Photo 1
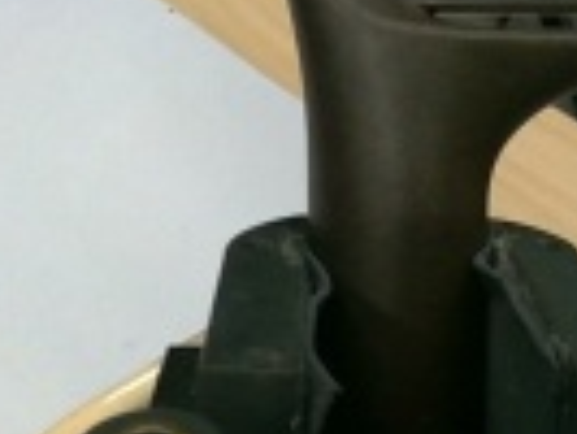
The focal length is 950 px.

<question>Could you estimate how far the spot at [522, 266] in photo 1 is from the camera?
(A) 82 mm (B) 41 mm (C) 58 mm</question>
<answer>A</answer>
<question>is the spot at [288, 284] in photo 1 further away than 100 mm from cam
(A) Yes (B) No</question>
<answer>B</answer>
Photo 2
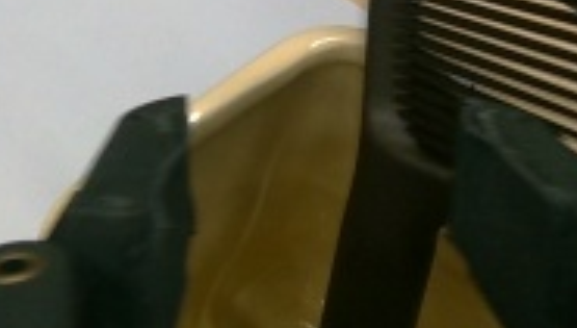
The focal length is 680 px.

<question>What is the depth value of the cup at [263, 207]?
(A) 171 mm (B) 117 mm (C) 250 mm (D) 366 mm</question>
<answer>A</answer>
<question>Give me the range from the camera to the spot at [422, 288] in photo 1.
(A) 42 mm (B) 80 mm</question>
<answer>B</answer>
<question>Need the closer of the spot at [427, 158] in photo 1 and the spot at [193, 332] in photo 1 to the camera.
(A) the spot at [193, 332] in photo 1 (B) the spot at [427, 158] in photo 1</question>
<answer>B</answer>
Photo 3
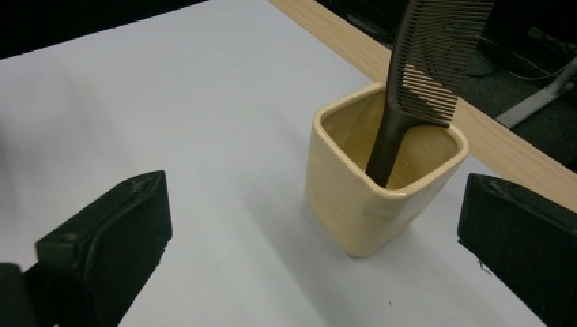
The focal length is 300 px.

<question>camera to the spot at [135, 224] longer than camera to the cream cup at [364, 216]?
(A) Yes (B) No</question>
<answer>B</answer>
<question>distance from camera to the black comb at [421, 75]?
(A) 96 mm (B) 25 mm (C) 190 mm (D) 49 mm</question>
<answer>C</answer>
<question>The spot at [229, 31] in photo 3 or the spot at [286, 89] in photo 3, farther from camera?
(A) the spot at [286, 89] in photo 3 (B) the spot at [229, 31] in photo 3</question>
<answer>B</answer>
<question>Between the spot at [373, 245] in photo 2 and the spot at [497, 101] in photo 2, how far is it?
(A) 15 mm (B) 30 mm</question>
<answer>B</answer>
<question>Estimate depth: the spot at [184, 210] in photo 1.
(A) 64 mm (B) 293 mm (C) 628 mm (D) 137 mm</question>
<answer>B</answer>
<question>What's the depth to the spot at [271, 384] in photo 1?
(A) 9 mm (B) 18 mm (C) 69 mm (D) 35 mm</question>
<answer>C</answer>
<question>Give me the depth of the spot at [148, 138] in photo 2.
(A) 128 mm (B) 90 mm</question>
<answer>B</answer>
